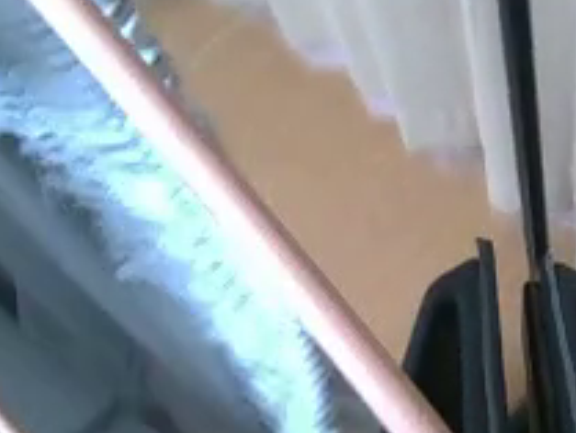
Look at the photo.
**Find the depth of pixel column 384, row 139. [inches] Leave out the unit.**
54.8

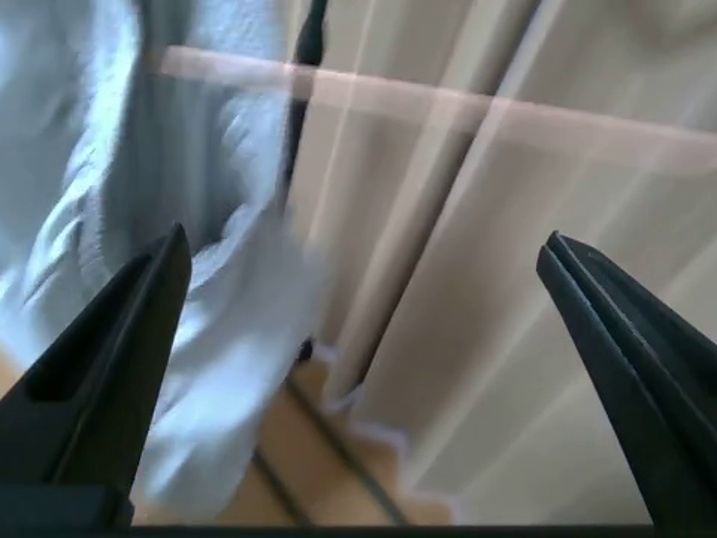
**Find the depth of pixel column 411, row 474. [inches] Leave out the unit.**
42.1

